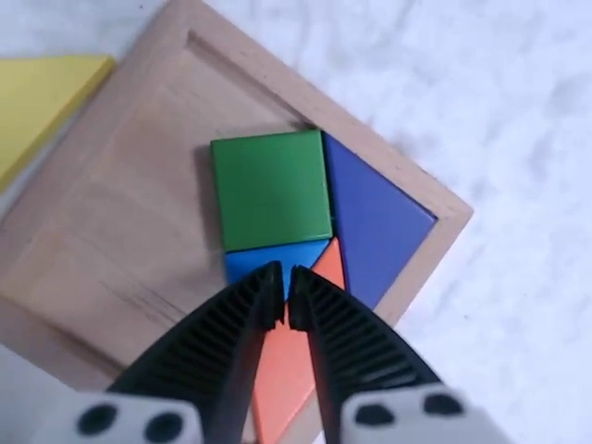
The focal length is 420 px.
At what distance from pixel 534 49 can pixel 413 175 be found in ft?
0.222

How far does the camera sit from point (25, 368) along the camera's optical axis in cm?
13.4

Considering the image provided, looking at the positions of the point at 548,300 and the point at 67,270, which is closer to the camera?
the point at 67,270

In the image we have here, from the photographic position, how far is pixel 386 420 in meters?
0.073

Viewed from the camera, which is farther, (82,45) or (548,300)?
(548,300)

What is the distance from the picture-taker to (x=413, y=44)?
146 mm

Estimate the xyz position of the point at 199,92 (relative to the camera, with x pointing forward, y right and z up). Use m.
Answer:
(0.136, -0.034, 0.042)

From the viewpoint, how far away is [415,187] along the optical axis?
0.139 metres

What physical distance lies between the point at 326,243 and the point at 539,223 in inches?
3.21

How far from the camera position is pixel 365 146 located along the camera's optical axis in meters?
0.137

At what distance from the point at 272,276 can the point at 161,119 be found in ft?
0.206

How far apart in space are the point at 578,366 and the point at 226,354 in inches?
5.47

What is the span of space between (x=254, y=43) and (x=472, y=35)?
7.7 centimetres

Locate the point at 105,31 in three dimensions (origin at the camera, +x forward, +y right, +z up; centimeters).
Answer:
(13.4, -6.4, 6.1)

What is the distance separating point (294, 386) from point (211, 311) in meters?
0.051

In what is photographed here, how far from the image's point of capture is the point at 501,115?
0.151 metres

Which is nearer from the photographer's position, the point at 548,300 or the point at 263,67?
the point at 263,67

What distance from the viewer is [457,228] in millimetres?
141

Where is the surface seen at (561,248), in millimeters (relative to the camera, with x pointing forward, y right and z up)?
(155, 95, -10)

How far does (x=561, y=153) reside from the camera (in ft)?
0.505

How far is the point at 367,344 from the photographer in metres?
0.095
